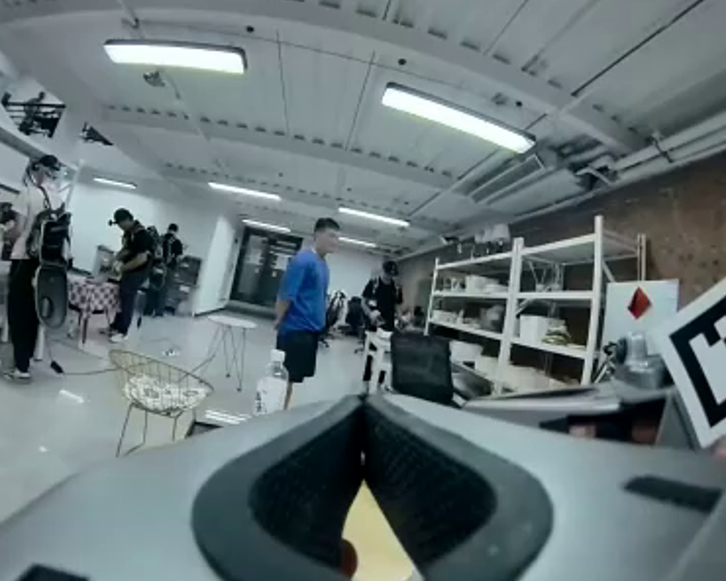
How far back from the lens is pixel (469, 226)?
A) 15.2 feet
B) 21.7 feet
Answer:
A
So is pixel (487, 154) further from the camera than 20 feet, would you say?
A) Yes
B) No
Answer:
B
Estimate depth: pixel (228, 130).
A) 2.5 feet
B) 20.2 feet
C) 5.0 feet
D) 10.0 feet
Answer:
D
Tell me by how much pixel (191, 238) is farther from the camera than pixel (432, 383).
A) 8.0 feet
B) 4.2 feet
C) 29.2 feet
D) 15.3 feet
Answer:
A
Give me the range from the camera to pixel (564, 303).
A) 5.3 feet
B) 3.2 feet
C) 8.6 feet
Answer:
C
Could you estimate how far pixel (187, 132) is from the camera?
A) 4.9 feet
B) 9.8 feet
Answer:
B
